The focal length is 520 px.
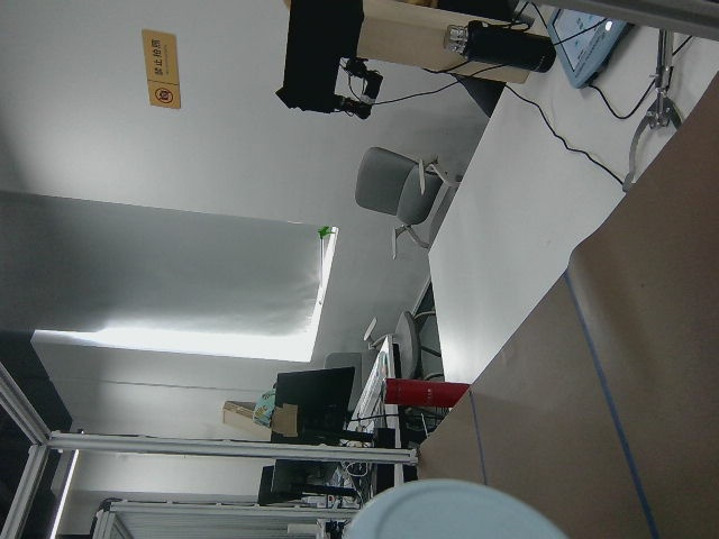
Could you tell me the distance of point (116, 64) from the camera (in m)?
2.56

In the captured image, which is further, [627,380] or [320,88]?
[320,88]

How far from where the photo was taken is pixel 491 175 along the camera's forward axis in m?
1.34

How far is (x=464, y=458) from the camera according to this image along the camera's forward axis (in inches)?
41.92

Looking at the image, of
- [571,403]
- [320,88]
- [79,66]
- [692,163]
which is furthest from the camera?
[79,66]

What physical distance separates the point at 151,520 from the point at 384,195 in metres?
1.82

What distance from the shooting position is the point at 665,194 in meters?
0.58

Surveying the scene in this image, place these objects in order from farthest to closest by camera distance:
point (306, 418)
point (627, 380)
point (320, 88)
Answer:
point (306, 418)
point (320, 88)
point (627, 380)

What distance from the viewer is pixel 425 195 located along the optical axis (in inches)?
103.99

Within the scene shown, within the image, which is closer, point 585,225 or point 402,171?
point 585,225

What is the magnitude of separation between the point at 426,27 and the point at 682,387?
2.856 feet

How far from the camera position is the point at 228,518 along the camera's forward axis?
1.82 m

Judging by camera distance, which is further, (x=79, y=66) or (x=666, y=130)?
(x=79, y=66)

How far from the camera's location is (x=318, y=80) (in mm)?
1179

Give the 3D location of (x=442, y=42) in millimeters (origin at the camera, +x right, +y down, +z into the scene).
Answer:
(175, -486, 1117)

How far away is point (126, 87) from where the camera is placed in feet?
8.71

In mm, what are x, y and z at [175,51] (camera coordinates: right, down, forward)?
(-898, -1053, 2519)

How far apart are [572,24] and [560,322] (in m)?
0.57

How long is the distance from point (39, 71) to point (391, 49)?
7.444ft

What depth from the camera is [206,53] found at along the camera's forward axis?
253.4 cm

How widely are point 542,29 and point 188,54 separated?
6.463 ft

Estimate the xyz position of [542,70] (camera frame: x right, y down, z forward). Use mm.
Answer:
(383, -418, 1098)

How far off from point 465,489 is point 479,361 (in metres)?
1.11
